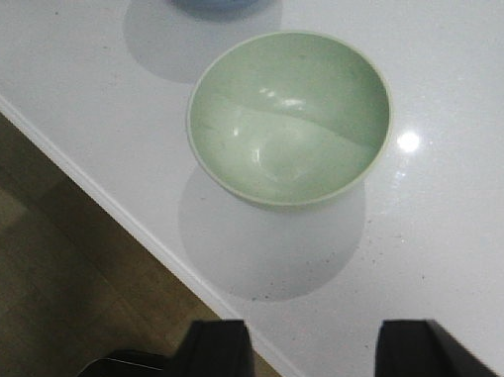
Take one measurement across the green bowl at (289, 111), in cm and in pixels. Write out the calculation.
Real size ~ 12.8 cm
Edge pixels: (187, 118), (389, 118)
Apparent size = 389 - 187 = 202 px
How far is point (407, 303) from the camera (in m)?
0.332
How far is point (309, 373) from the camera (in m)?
0.317
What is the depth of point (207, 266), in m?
0.346
